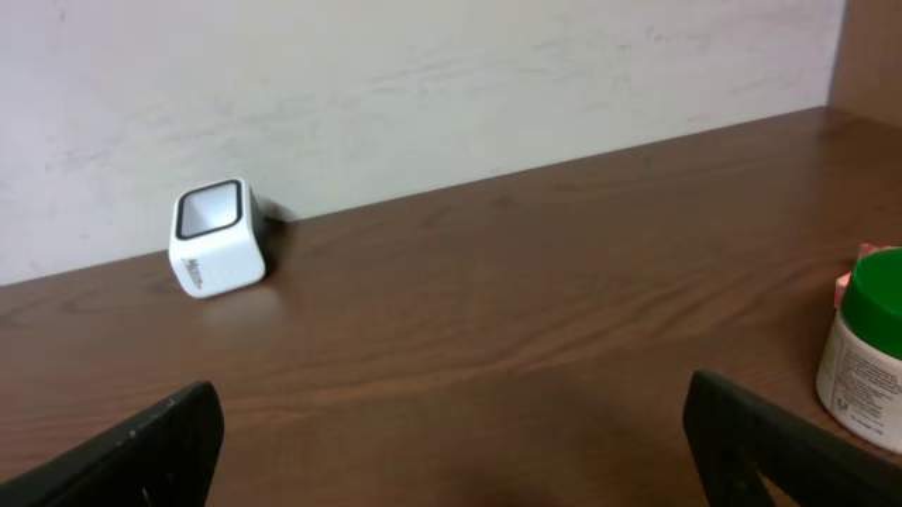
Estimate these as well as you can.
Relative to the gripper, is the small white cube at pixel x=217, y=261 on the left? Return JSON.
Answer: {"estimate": true}
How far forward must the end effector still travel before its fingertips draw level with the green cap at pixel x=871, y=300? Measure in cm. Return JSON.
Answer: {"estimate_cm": 11.4}
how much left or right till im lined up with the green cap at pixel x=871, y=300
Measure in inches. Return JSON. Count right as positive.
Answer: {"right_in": 7.8}
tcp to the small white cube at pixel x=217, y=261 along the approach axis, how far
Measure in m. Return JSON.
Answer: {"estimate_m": 0.354}
